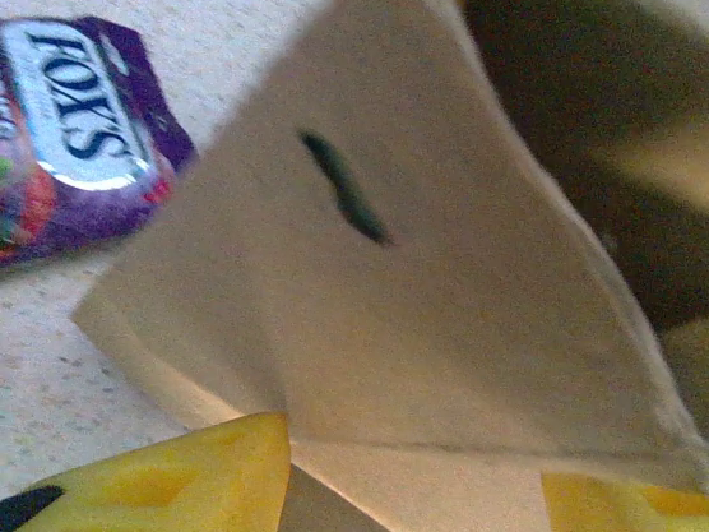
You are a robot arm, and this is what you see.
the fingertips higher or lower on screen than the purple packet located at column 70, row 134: Lower.
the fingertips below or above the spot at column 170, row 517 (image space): Above.
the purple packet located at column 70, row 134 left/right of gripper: Left.
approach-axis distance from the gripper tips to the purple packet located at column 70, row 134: 4 inches.
